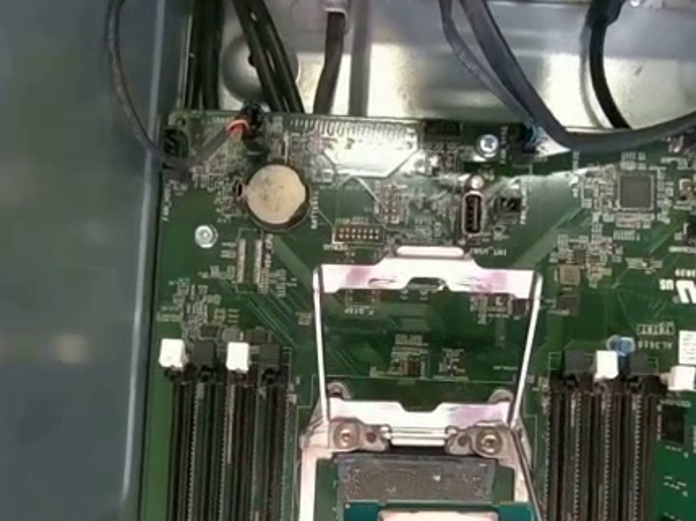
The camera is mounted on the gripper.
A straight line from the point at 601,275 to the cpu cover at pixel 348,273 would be 9.5 centimeters long.
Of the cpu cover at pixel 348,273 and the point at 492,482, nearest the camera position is the cpu cover at pixel 348,273.
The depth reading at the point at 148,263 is 22.0 centimeters.
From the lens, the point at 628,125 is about 22.4 centimeters away.
